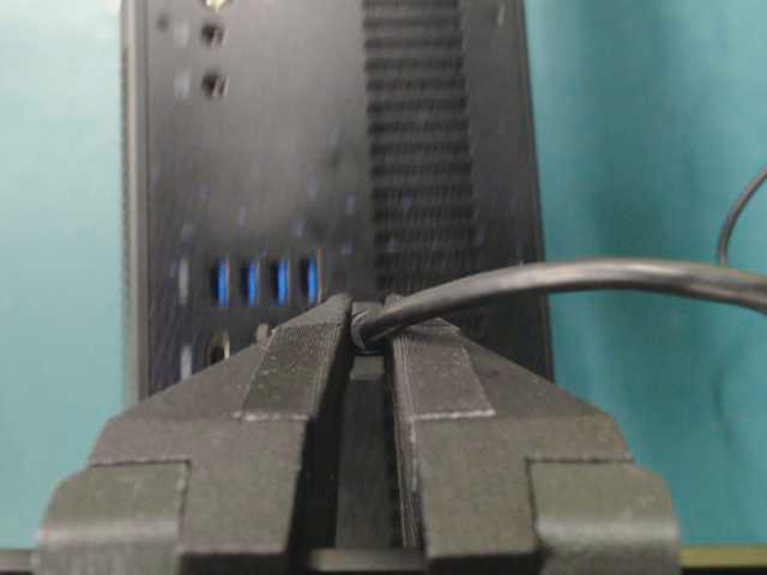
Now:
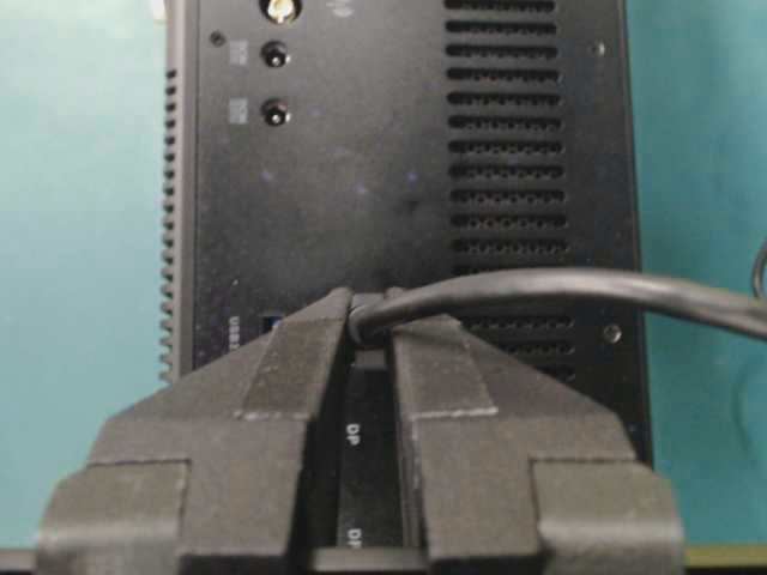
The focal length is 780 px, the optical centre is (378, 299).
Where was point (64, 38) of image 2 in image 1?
[51, 44]
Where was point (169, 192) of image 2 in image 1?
[126, 162]
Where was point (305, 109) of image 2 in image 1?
[239, 81]
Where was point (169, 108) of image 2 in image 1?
[124, 86]
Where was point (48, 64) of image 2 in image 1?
[38, 68]
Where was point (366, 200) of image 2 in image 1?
[294, 162]
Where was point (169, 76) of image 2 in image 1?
[123, 56]
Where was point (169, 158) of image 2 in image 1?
[125, 131]
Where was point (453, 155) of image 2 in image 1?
[371, 116]
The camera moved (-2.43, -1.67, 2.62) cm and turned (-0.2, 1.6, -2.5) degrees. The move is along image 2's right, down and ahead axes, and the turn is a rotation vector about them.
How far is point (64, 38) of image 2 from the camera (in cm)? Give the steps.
In image 1: (51, 44)
Lens distortion: small
With the camera's turn undone = (51, 44) rotated by (0.2, -1.6, 2.5) degrees = (36, 23)
Shift in x = 36 − 64 = -28 px
Pixels from centre = 36 − 378 = -342 px
Depth = (focal length × move right − pixels from centre × move ahead) ÷ shift = (780 × (-2.43) − (-342) × 2.62) ÷ (-28) = (-1895.4 − (-896.04)) ÷ (-28) = -999.36 ÷ (-28) = 35.7 cm
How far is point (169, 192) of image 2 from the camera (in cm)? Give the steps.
In image 1: (126, 162)
Lens distortion: small
With the camera's turn undone = (126, 162) rotated by (0.2, -1.6, 2.5) degrees = (108, 146)
Shift in x = 108 − 169 = -61 px
Pixels from centre = 108 − 378 = -270 px
Depth = (focal length × move right − pixels from centre × move ahead) ÷ shift = (780 × (-2.43) − (-270) × 2.62) ÷ (-61) = (-1895.4 − (-707.4)) ÷ (-61) = -1188 ÷ (-61) = 19.5 cm
